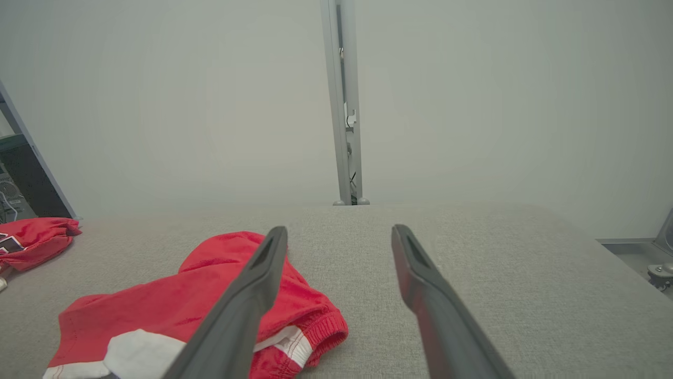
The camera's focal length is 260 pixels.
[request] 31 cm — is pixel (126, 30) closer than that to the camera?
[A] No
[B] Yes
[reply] [A]
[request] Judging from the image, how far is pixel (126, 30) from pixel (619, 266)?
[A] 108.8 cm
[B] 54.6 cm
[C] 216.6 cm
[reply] [A]
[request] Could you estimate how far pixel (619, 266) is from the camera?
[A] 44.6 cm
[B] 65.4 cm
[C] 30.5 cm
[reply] [C]
